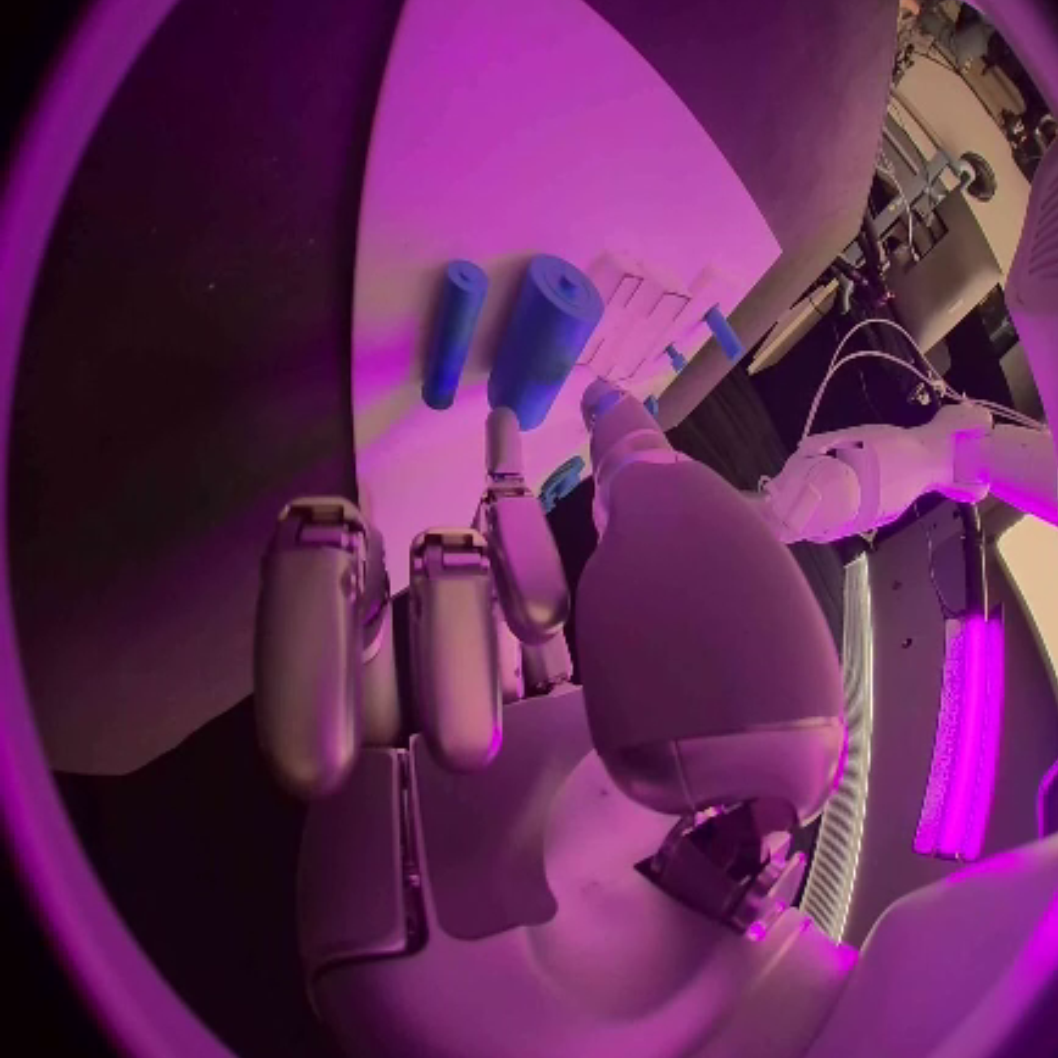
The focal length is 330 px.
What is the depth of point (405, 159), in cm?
5.8
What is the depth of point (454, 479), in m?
0.21
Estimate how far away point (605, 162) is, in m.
0.09
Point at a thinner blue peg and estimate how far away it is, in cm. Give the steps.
Location: (457, 327)
Edges: (439, 408), (469, 262)
Size in pixels = sqrt((469 - 439)**2 + (408 - 262)**2) = 149 px
Physical size ~ 4.7 cm
Distance from the camera = focal length * physical size / size in pixels = 330 * 4.7 / 149 = 10.4 cm
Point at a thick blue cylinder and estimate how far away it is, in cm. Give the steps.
Location: (542, 340)
Edges: (505, 323), (576, 362)
Size in pixels = sqrt((576 - 505)**2 + (362 - 323)**2) = 81 px
Physical size ~ 3.1 cm
Distance from the camera = focal length * physical size / size in pixels = 330 * 3.1 / 81 = 12.6 cm
